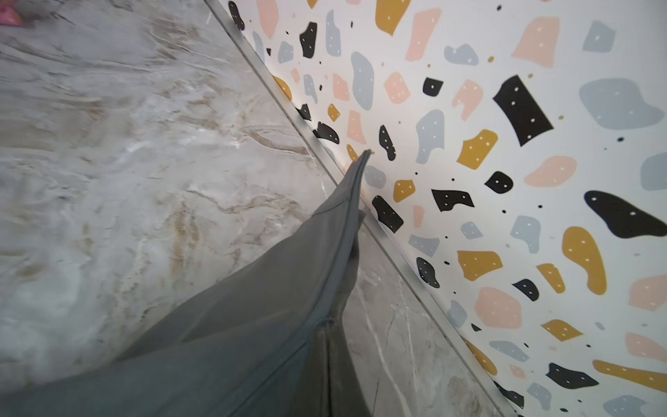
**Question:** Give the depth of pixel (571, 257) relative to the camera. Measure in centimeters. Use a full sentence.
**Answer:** Measured from the camera, pixel (571, 257) is 22 cm away.

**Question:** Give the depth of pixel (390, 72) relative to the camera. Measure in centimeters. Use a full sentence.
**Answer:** Measured from the camera, pixel (390, 72) is 26 cm away.

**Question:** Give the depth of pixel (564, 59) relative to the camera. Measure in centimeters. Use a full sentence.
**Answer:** Measured from the camera, pixel (564, 59) is 17 cm away.

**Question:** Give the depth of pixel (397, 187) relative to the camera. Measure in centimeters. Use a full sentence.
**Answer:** Measured from the camera, pixel (397, 187) is 32 cm away.

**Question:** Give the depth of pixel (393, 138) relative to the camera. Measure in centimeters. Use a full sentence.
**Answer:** Measured from the camera, pixel (393, 138) is 30 cm away.

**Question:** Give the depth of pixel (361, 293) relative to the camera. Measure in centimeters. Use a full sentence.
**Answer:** Measured from the camera, pixel (361, 293) is 28 cm away.

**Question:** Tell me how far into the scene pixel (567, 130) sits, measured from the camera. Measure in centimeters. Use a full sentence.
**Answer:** Pixel (567, 130) appears at a camera distance of 19 cm.

